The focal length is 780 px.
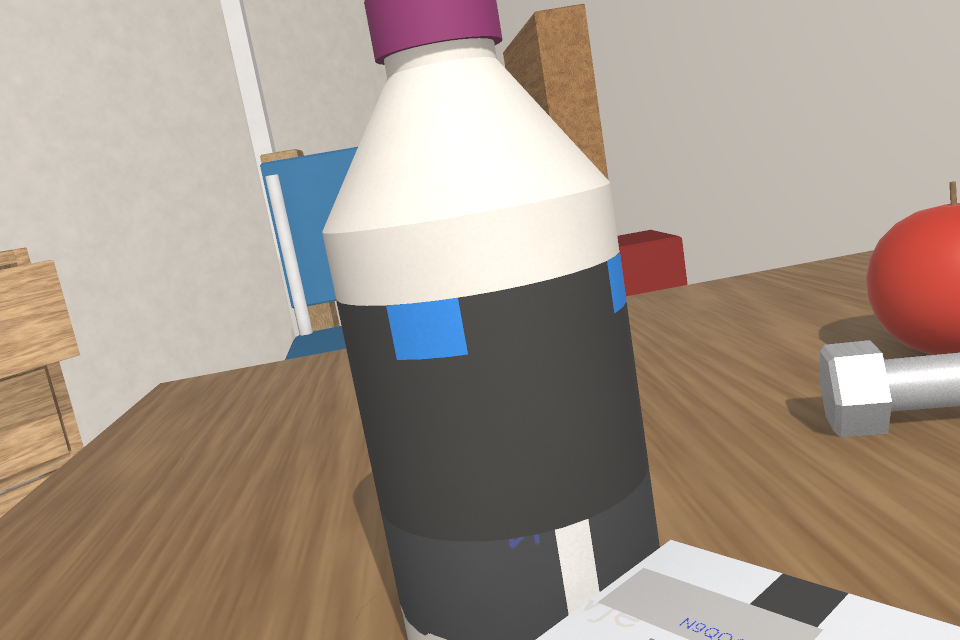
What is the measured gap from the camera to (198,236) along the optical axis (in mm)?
2793

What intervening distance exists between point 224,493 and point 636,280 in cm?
114.2

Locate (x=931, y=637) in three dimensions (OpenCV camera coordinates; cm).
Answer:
(7.9, 5.5, 13.5)

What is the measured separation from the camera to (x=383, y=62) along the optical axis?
183 millimetres

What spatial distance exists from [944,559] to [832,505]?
4.0cm

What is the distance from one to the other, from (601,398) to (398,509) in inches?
2.11

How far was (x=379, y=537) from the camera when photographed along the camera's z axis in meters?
0.275

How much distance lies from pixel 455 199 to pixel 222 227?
9.496 ft

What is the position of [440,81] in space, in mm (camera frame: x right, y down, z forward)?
(-8, -51, 167)

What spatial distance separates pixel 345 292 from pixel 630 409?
7.0 cm

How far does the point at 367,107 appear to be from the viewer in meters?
3.474

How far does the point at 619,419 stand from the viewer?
175mm

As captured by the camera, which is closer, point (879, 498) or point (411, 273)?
point (411, 273)

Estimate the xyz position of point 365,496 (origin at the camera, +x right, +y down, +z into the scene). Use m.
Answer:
(-0.046, 0.071, 0.313)

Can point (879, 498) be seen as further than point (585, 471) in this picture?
Yes

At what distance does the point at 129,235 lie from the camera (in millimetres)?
2589

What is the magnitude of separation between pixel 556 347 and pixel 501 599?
58mm

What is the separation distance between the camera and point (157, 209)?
8.757 ft

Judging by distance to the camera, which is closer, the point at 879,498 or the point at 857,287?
the point at 879,498

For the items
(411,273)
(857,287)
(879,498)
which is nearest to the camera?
(411,273)

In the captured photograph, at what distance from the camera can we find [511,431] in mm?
163

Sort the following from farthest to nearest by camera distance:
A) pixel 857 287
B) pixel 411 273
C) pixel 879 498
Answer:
1. pixel 857 287
2. pixel 879 498
3. pixel 411 273

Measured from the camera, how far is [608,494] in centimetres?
17.3
